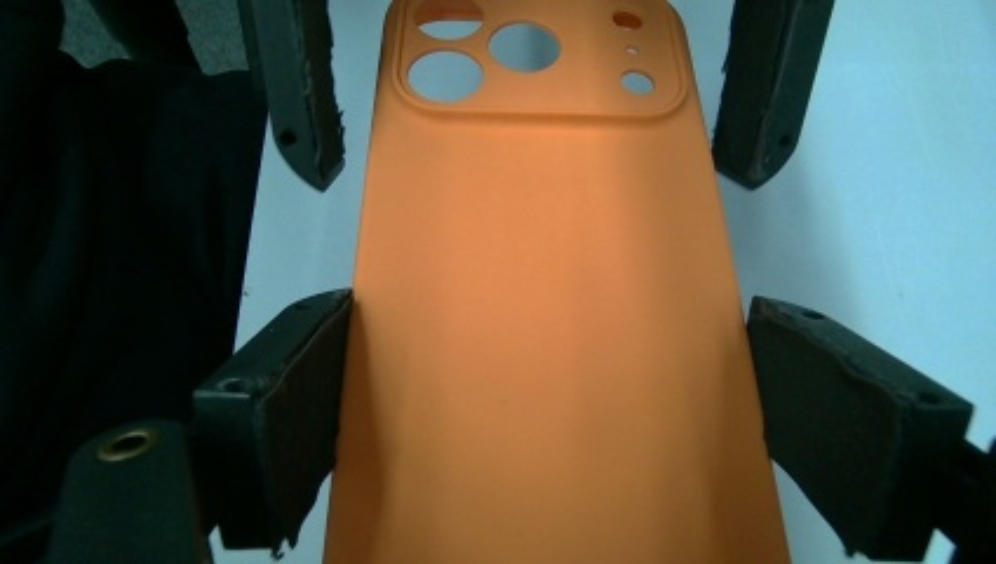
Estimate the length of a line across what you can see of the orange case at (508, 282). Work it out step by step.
Actual span ~ 6.7 cm
Opposite edges: (355, 282), (734, 282)
Apparent span = 734 - 355 = 379 px
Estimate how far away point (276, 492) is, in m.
0.061
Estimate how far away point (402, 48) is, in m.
0.109
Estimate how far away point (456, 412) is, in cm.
8.1
